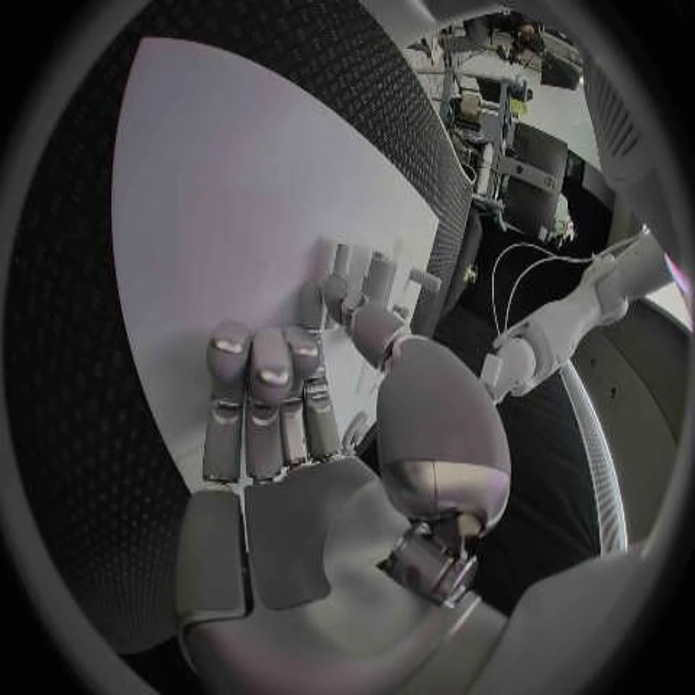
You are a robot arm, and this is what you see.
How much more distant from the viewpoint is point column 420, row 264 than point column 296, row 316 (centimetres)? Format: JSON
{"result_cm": 14.9}
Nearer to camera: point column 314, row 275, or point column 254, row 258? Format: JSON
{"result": "point column 254, row 258"}
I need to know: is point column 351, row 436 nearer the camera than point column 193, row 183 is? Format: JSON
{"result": false}
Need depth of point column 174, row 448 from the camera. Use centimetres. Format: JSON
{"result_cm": 8.4}
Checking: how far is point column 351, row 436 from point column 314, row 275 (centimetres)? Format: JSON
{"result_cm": 23.7}
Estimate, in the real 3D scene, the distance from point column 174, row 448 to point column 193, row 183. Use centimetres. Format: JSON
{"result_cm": 11.3}
